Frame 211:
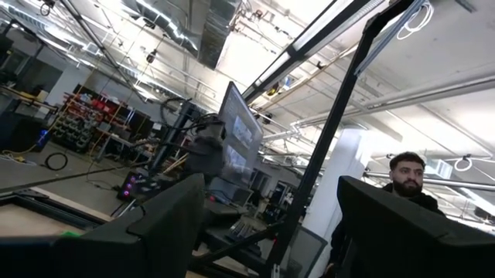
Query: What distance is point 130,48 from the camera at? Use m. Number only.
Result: 4.25
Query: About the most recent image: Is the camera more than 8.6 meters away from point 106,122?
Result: no
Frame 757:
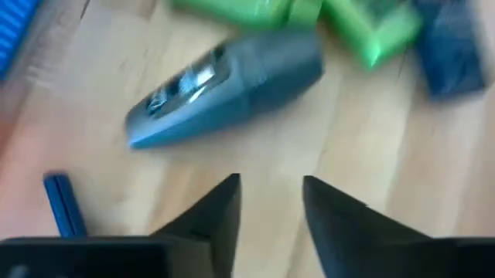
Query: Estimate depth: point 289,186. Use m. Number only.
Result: 0.15
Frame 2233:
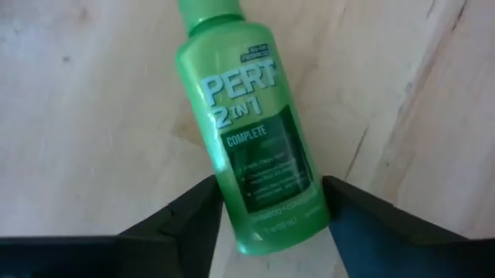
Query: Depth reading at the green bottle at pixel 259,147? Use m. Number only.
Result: 0.08
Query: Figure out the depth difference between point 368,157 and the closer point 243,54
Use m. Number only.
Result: 0.03
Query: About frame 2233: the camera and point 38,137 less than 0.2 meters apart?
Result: yes
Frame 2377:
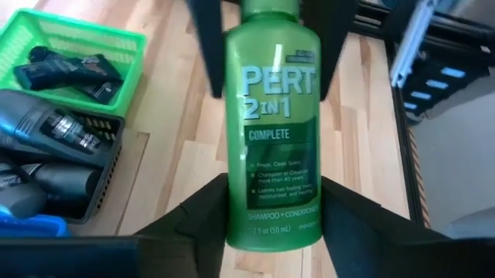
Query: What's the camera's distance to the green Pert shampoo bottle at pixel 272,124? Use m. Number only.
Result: 0.08
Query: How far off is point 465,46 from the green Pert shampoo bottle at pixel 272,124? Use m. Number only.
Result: 0.61
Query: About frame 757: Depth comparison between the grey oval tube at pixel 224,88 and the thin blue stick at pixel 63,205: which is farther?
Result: thin blue stick
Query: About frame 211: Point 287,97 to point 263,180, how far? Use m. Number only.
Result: 1.42
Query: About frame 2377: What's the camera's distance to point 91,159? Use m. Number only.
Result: 0.25
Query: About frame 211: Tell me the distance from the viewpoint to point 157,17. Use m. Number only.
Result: 3.06
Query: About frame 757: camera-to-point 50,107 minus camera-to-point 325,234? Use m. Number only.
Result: 0.08
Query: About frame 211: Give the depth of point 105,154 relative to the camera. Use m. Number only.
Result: 4.07
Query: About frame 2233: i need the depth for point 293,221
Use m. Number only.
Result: 0.08
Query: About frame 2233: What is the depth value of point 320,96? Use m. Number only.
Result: 0.10
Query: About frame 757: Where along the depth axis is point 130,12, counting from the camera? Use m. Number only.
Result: 0.17
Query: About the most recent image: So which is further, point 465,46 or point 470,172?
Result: point 470,172
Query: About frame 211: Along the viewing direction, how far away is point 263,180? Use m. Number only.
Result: 4.21
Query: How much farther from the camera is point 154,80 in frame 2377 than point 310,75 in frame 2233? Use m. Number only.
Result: 0.25
